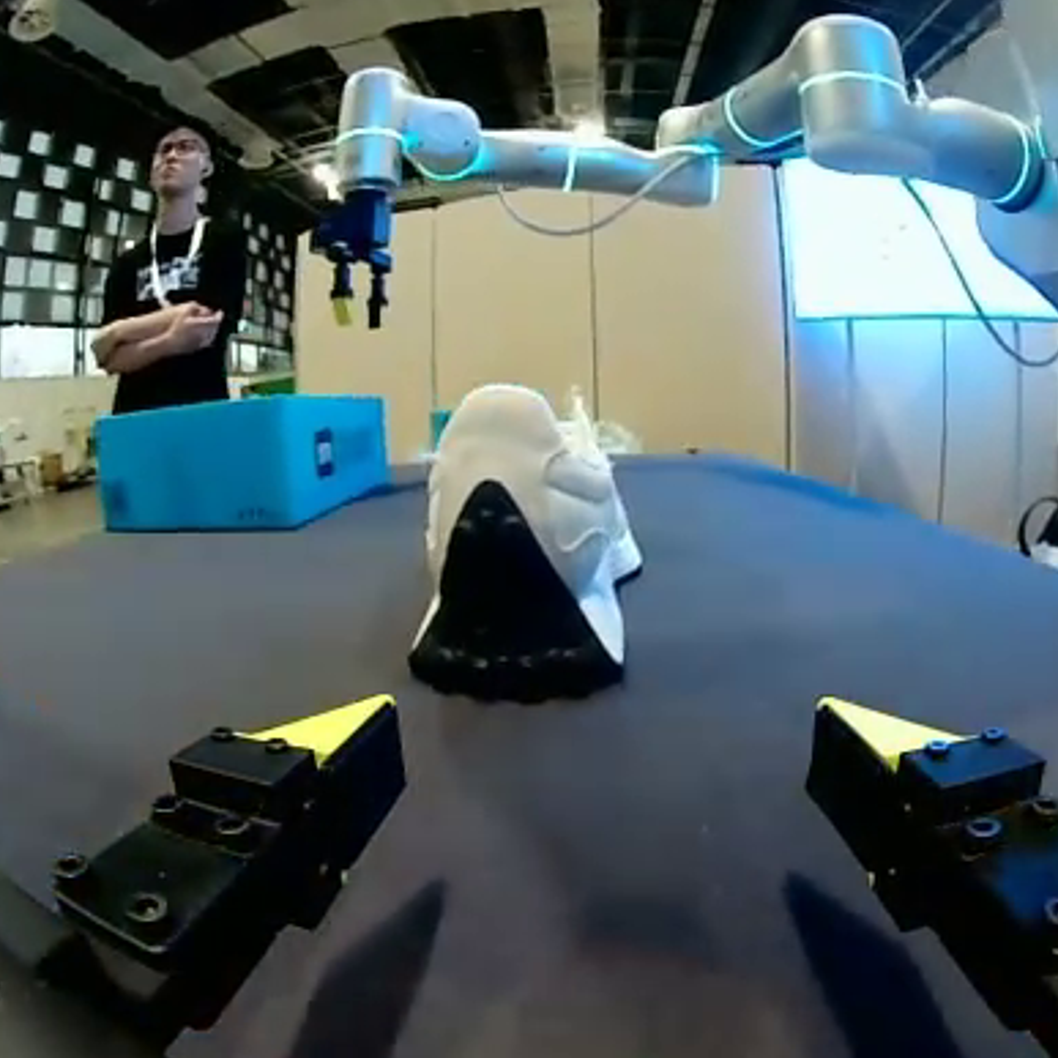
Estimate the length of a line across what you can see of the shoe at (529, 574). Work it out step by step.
True span: about 11.7 cm
Edge pixels: (516, 698), (548, 405)
Span in pixels = sqrt((548 - 516)^2 + (698 - 405)^2) = 295 px
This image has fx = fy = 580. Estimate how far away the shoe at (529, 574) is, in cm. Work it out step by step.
Distance = focal length * true span / span in pixels = 580 * 11.7 / 295 = 23.0 cm
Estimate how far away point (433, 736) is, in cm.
18.9
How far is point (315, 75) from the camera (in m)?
3.87
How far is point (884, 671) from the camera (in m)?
0.23
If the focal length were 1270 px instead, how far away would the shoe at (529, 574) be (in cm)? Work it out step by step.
Distance = focal length * true span / span in pixels = 1270 * 11.7 / 295 = 50.4 cm
